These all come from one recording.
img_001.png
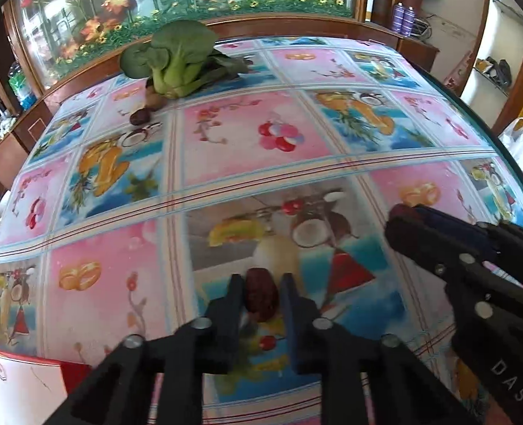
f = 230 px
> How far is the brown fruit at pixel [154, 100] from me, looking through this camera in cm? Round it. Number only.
22
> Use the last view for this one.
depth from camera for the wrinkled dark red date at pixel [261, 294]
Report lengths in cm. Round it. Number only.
10
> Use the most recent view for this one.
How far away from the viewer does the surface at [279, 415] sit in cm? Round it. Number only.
8
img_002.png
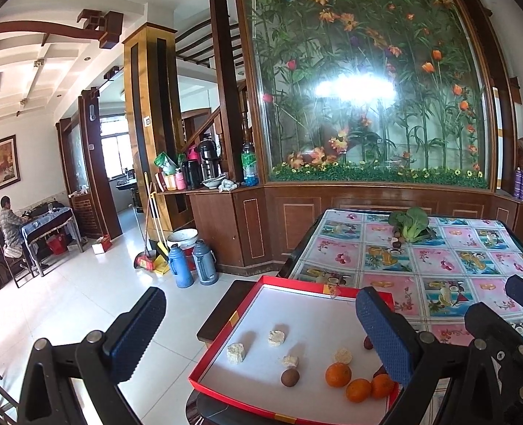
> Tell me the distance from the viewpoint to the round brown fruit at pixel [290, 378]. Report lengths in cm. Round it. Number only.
21
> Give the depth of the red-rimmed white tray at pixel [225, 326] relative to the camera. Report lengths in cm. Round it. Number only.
29
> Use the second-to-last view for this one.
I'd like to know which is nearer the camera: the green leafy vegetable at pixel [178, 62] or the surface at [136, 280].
surface at [136, 280]
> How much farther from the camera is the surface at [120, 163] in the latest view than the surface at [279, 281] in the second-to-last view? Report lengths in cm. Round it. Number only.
392
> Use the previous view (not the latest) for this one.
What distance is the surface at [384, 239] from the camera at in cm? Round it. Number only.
13
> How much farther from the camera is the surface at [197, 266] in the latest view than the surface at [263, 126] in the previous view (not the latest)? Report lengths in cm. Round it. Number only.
141
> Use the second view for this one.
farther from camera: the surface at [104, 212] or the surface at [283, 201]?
surface at [104, 212]
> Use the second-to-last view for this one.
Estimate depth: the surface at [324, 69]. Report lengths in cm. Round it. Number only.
27
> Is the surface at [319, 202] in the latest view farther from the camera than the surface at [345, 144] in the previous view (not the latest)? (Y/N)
Y
